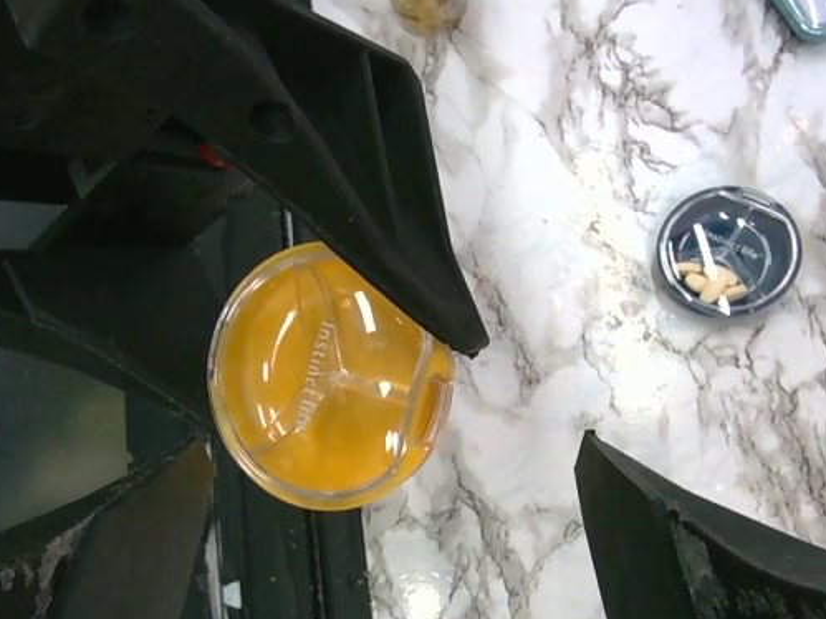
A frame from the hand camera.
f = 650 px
Ignoring sideways offset, the translucent orange dish at [330, 386] is ahead of the fingertips along the gripper's axis by 34 millimeters.
The forward distance from the fingertips along the gripper's axis to the teal pill organiser at [821, 5] is 326 millimeters.
Compared with the fingertips, the teal pill organiser at [821, 5] sits off to the side by 247 millimeters right.
To line the gripper up with the translucent orange dish at [330, 386], it needs to move 18 millimeters left.
